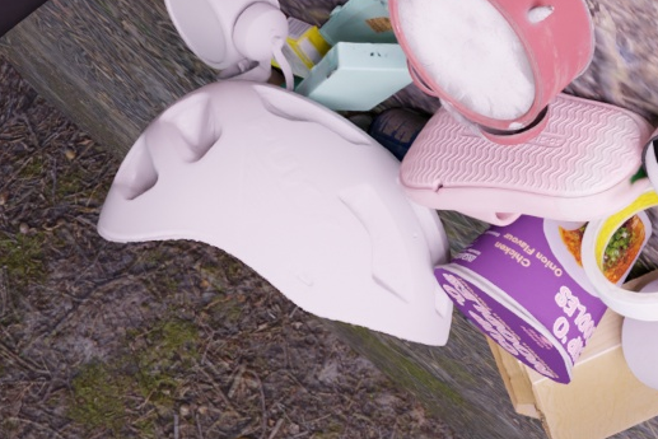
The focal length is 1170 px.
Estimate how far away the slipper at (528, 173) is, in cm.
74.8
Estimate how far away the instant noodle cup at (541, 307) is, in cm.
81.9
